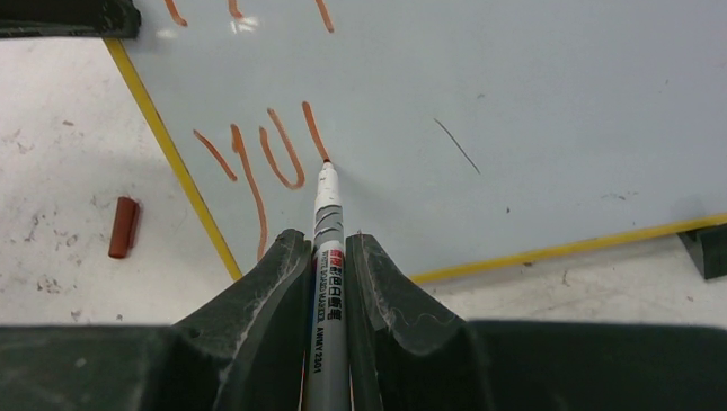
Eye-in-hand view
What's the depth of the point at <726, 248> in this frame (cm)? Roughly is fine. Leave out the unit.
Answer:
23
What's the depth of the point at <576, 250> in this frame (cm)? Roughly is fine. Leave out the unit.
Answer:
24
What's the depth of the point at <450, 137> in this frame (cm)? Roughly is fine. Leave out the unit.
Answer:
20
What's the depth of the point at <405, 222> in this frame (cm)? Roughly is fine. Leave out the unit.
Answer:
23
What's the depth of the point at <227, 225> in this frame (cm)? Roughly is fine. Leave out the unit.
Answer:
23
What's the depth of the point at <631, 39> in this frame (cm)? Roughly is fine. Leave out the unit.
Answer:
18
